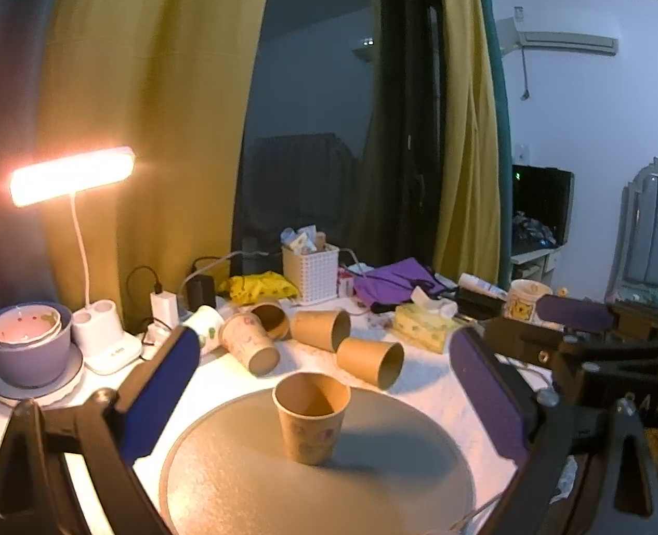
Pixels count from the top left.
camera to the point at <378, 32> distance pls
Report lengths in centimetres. 103.9 cm
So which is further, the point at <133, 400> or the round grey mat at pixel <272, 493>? The round grey mat at pixel <272, 493>
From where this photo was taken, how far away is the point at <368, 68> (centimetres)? 107.3 cm
